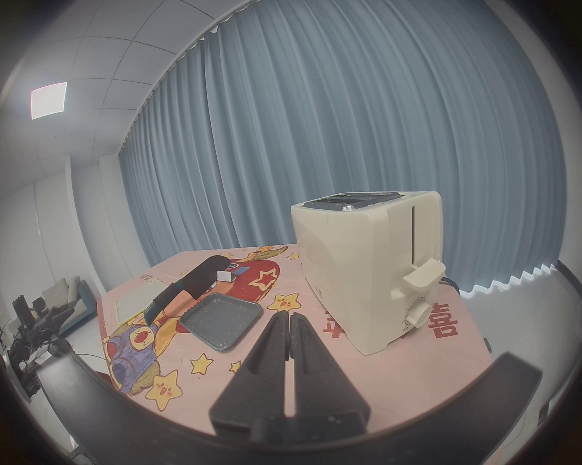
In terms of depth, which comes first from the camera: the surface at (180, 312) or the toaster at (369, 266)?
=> The toaster at (369, 266).
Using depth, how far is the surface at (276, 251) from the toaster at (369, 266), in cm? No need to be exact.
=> approx 42 cm
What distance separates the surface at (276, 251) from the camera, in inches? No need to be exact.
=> Roughly 21 in from the viewpoint.
